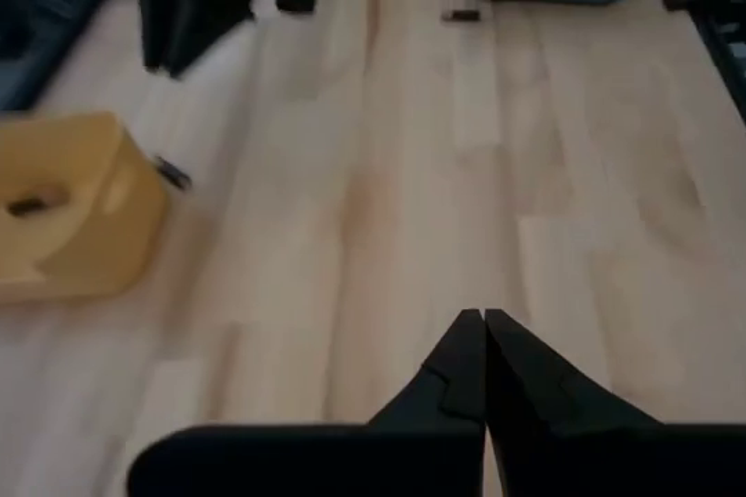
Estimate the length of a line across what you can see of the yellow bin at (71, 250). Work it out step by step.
True size ≈ 14.7 cm
Edge pixels: (80, 115), (80, 294)
Size in the image = 294 − 115 = 179 px
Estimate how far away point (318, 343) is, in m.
0.315
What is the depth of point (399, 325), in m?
0.315
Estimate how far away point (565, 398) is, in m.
0.064
